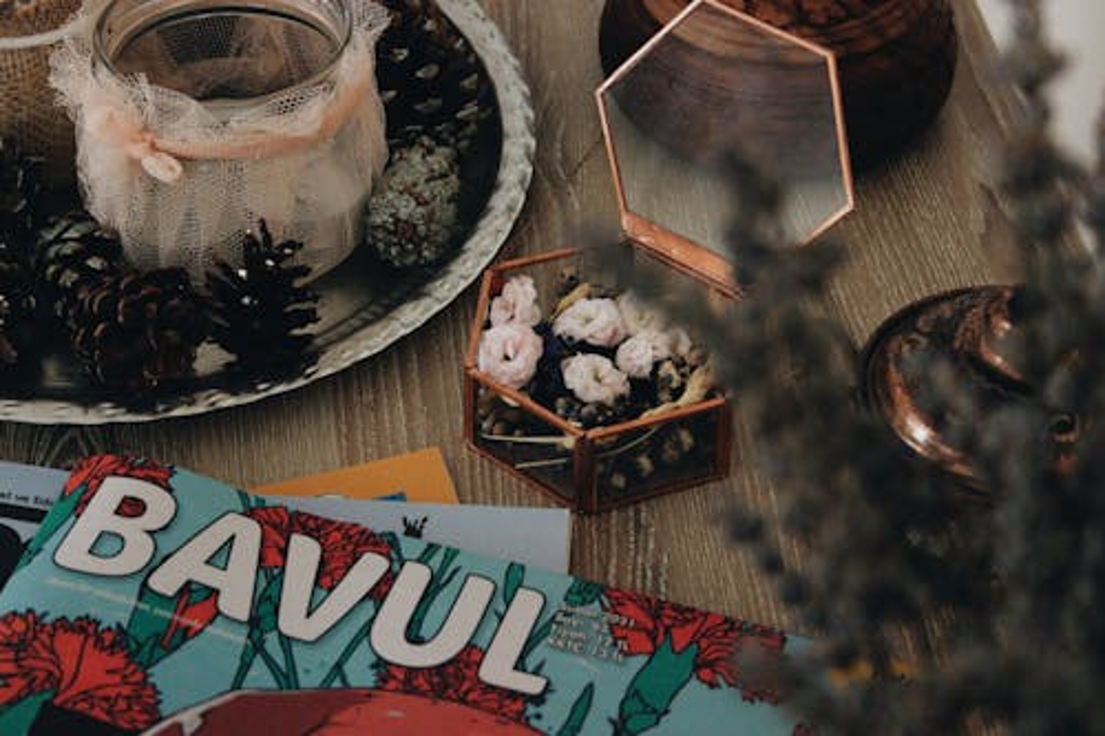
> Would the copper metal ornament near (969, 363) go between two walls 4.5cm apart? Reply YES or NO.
NO
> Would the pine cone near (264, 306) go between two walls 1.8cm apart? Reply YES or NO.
NO
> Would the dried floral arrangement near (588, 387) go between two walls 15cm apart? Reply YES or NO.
YES
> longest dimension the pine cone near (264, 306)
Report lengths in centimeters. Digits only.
5.0
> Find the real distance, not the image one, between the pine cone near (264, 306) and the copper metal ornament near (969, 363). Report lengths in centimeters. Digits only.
23.0
